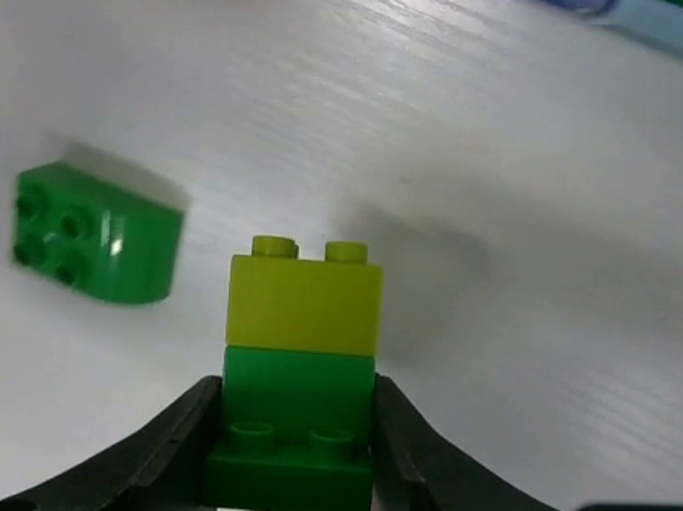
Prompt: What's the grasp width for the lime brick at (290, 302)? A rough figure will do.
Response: ~0.02 m

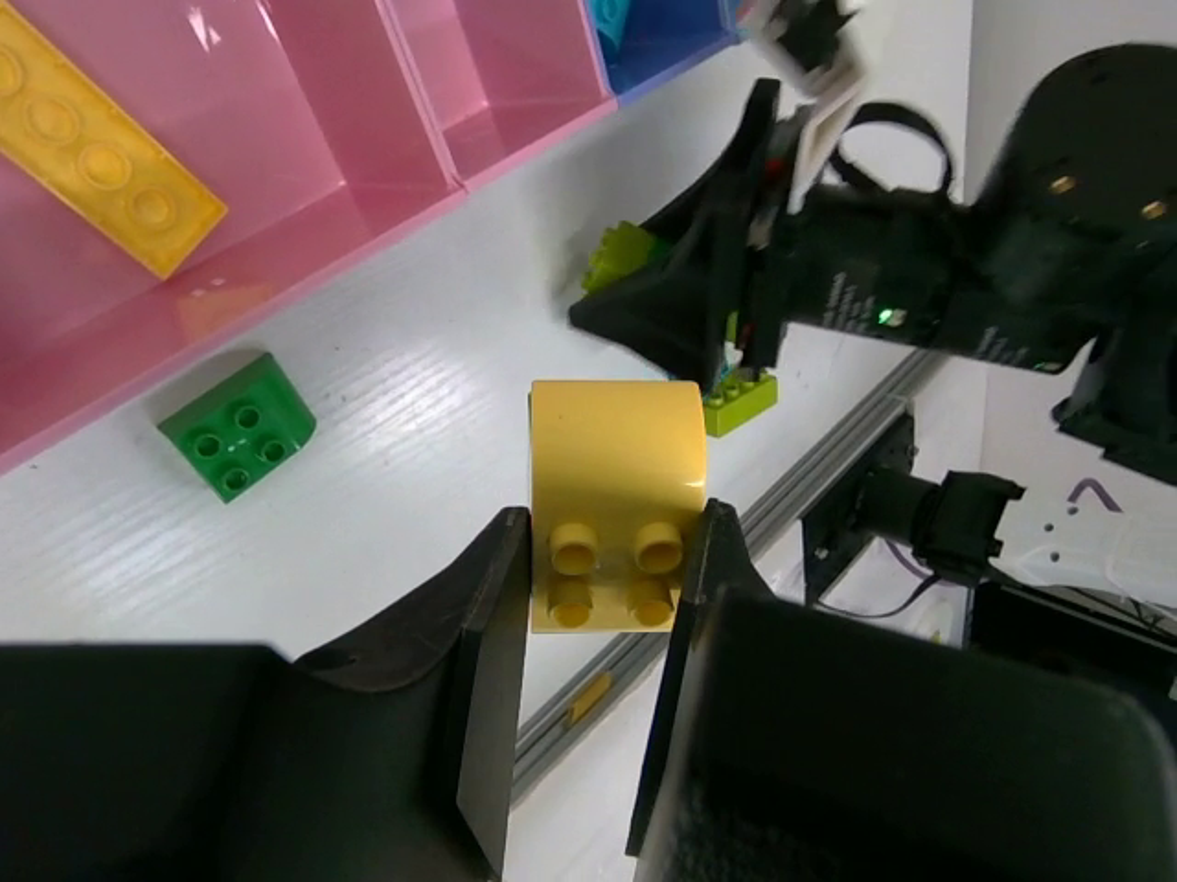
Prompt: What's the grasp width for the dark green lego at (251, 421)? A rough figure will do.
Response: ~0.05 m

